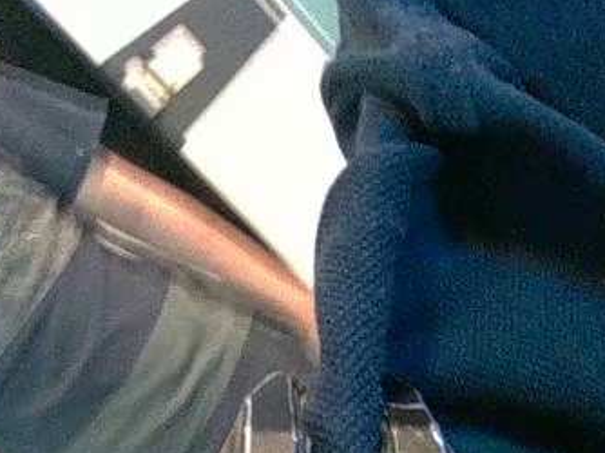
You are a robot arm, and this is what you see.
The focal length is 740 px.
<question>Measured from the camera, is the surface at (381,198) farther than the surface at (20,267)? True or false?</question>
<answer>false</answer>
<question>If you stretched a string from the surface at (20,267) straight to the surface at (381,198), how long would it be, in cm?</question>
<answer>approx. 66.9 cm</answer>
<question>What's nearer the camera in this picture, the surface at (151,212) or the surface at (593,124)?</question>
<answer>the surface at (593,124)</answer>
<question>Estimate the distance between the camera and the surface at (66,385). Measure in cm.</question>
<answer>approx. 69.9 cm</answer>
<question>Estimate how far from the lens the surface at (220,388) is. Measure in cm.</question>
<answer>approx. 75.2 cm</answer>
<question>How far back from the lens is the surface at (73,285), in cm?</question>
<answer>approx. 71.4 cm</answer>
